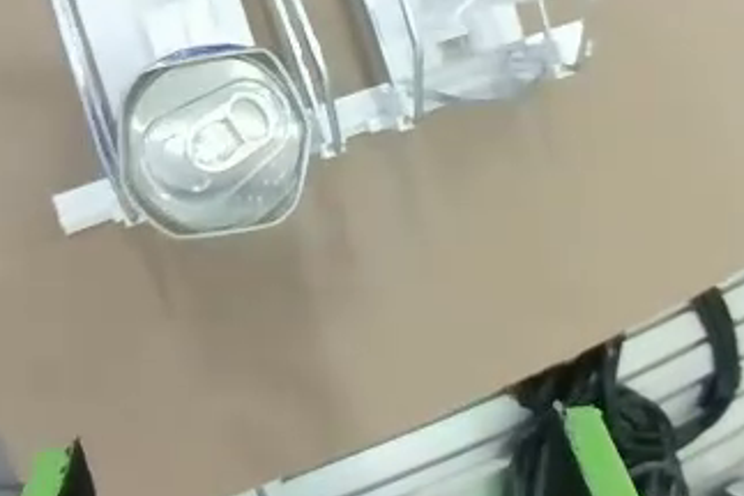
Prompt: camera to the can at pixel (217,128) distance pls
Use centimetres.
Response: Approximately 21.3 centimetres

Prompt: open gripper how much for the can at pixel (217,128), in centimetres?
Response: Approximately 4.9 centimetres

